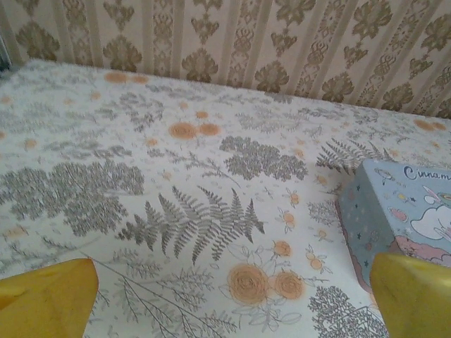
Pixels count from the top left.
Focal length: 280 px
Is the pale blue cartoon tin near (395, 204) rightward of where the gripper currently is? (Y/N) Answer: Y
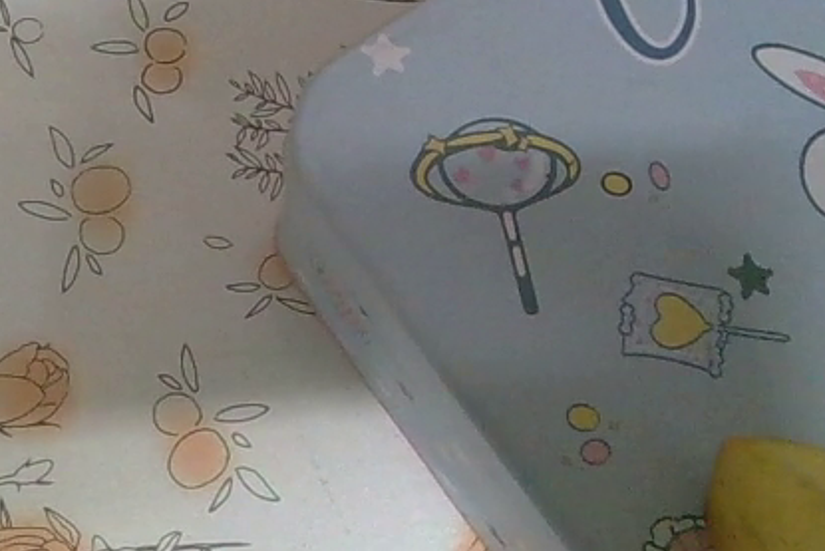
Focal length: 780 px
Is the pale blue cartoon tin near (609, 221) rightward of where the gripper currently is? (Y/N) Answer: Y
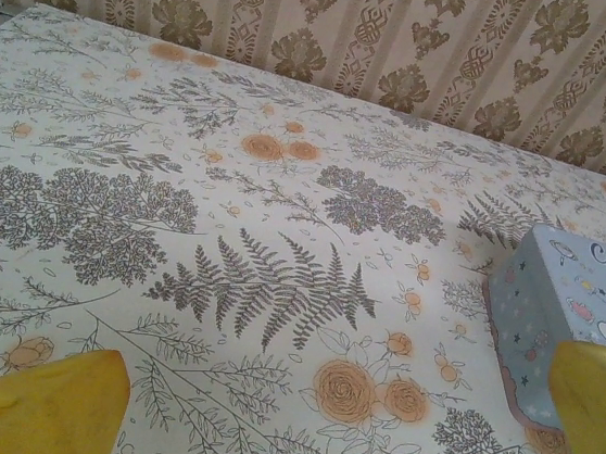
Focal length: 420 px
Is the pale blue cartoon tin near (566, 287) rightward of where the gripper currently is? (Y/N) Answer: Y
